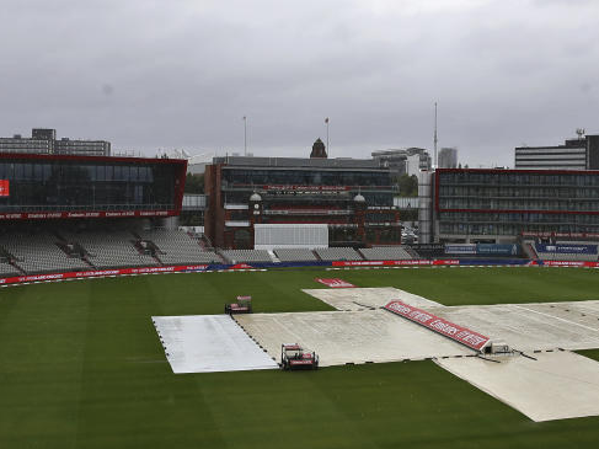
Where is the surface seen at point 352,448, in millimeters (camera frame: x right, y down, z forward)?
(2074, 8531, 30118)

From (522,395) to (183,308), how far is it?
36.1m

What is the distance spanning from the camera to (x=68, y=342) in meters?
51.8

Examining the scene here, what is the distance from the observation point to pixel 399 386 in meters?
39.4

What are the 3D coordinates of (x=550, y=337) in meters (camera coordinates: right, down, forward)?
(17.06, 7.72, 51.93)

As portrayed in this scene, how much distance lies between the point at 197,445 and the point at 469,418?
11.6m

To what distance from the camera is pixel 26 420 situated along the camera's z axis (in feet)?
113

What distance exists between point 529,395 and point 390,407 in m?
7.17

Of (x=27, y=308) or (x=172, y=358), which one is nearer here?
(x=172, y=358)

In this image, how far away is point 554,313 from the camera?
6295 centimetres

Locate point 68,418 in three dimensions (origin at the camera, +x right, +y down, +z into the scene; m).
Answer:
(-9.66, 8.20, 34.65)

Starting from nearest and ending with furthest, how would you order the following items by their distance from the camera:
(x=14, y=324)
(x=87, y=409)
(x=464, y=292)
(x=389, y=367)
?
(x=87, y=409)
(x=389, y=367)
(x=14, y=324)
(x=464, y=292)

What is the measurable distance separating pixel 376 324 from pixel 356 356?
11.8 metres

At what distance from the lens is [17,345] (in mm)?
50957

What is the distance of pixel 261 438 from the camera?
31.5 metres

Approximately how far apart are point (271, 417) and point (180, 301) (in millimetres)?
37626

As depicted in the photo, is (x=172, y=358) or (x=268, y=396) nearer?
(x=268, y=396)

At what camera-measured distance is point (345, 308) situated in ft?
221

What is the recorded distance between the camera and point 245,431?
32.5 meters

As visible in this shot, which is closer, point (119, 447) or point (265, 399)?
point (119, 447)

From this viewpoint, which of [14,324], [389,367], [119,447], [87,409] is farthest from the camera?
[14,324]

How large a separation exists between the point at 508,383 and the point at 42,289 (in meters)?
53.7

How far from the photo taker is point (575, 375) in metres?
41.1
